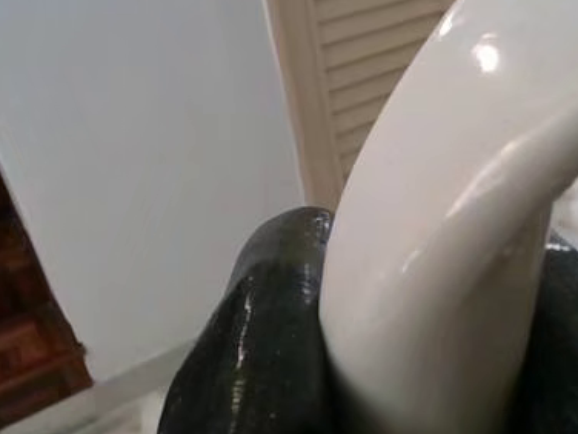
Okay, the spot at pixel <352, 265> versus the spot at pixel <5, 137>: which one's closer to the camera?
the spot at pixel <352, 265>
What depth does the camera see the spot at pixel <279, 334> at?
5.9 cm
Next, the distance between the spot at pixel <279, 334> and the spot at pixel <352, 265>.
1.0 cm
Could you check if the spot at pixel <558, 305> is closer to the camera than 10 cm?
yep
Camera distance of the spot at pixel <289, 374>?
5.6 cm
